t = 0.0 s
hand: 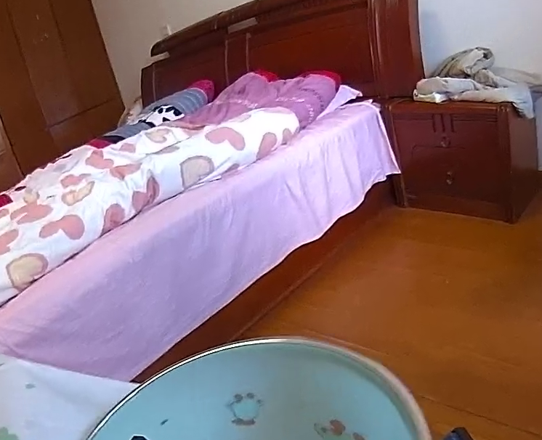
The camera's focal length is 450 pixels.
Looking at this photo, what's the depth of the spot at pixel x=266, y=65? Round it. 7 feet
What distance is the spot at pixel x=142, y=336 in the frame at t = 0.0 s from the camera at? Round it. 4 feet
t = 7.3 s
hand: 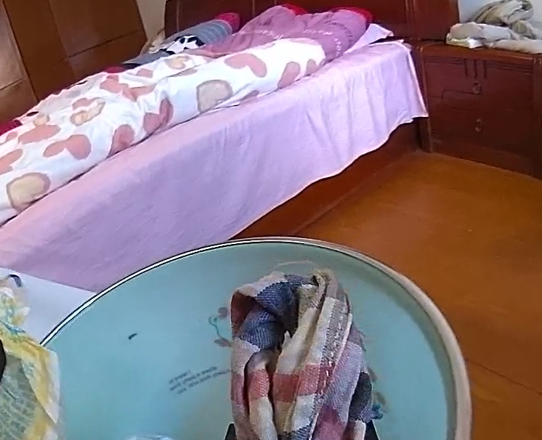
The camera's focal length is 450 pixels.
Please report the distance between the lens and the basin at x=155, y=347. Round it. 1 foot
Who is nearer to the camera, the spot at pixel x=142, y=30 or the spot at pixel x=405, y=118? the spot at pixel x=405, y=118
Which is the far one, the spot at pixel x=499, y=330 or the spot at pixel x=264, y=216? the spot at pixel x=264, y=216
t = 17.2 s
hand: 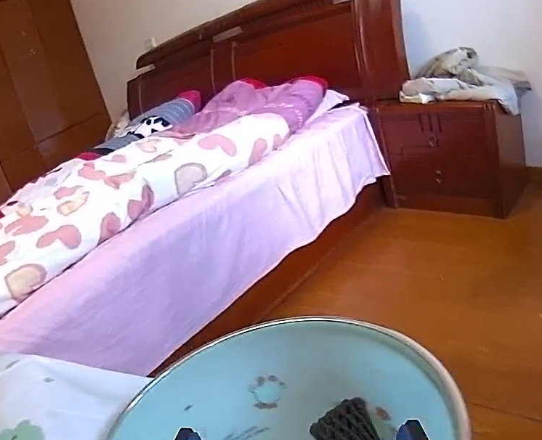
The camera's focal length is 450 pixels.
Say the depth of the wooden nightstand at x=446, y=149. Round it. 5 feet
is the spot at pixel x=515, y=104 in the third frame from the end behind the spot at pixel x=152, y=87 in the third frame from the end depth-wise no
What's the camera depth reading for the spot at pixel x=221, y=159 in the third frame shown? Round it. 4 feet
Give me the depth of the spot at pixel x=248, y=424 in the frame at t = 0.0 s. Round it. 1 foot
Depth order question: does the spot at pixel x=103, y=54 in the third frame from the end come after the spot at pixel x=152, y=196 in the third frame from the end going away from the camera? yes
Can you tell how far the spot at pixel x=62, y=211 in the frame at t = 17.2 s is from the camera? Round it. 4 feet
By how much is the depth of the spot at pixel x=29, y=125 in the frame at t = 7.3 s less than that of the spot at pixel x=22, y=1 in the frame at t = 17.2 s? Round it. 5 feet
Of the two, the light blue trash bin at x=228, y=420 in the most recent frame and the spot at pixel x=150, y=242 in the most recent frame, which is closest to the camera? the light blue trash bin at x=228, y=420 in the most recent frame
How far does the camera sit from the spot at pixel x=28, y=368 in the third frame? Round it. 1 foot
